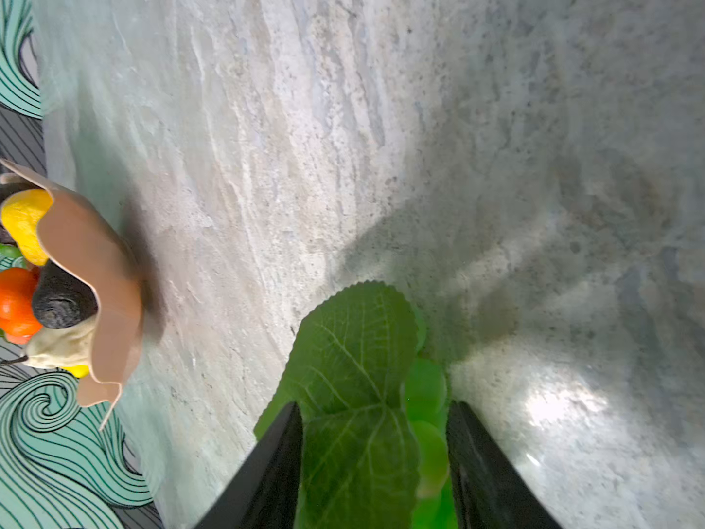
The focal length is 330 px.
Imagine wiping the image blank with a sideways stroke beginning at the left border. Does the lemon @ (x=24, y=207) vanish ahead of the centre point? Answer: yes
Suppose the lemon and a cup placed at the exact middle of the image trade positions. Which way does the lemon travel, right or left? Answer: right
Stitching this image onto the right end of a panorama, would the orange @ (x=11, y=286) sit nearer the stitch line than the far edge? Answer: yes
